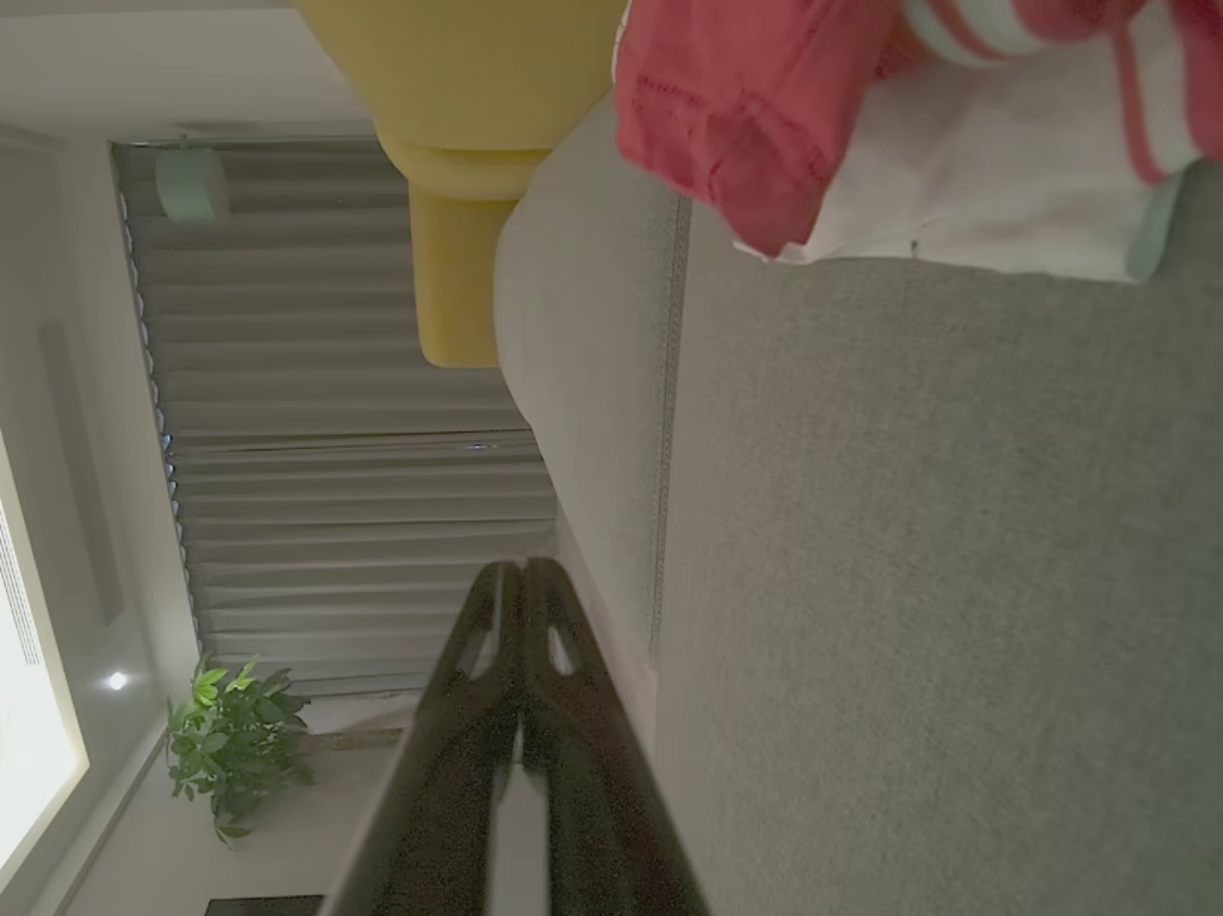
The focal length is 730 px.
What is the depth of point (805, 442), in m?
0.231
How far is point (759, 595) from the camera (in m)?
0.267
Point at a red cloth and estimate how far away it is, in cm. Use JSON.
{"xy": [734, 88], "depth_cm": 12.6}
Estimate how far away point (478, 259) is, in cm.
270.3
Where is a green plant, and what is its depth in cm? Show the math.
Position in the image: (238, 723)
Endpoints: (167, 755), (296, 747)
Size in pixels = √((296 − 167)² + (755 − 747)²) = 129 px
Physical size ≈ 58.5 cm
Depth = focal length × physical size ÷ size in pixels = 730 × 58.5 ÷ 129 = 331.0 cm
